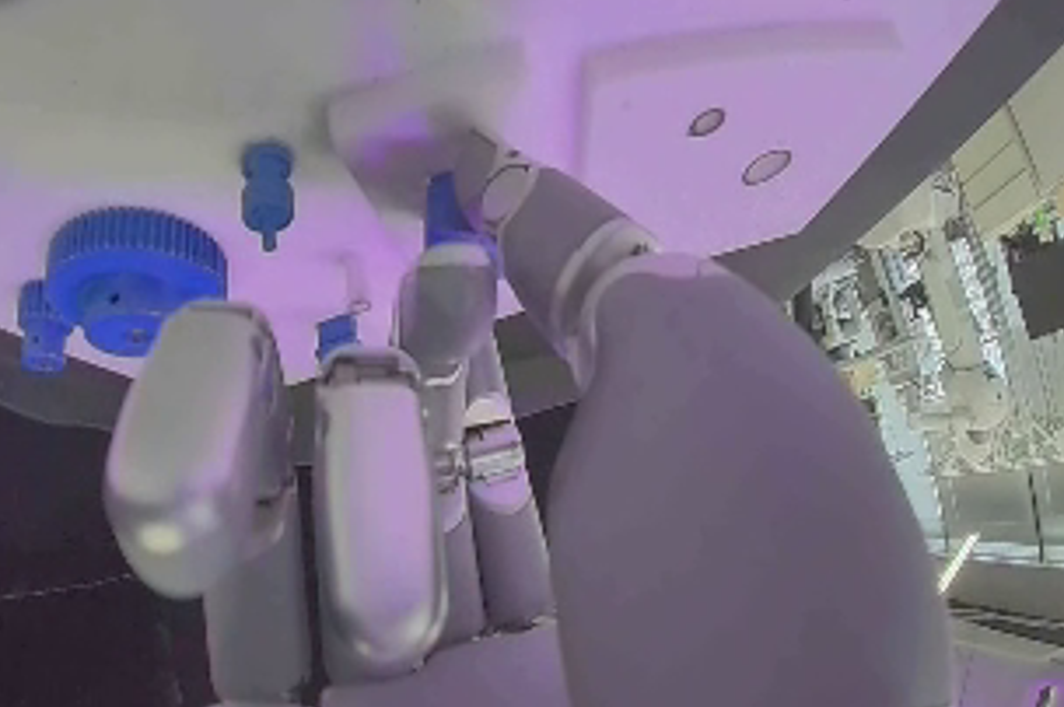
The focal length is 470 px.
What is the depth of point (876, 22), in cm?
12.3
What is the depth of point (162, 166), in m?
0.09
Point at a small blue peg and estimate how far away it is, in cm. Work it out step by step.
Position in the image: (267, 173)
Edge pixels: (266, 141), (266, 250)
Apparent span = 250 − 141 = 109 px
True span ≈ 2.3 cm
Distance = focal length × true span / apparent span = 470 × 2.3 / 109 = 9.9 cm
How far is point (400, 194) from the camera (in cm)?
13.2
